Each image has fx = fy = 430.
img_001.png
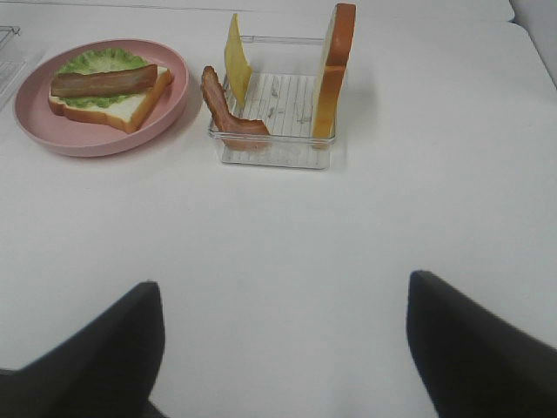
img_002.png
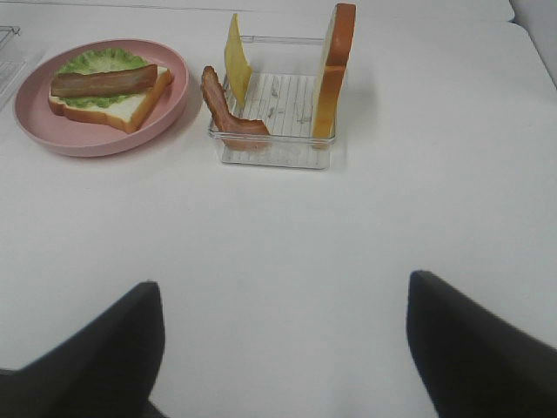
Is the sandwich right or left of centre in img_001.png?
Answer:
left
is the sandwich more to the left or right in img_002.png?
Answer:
left
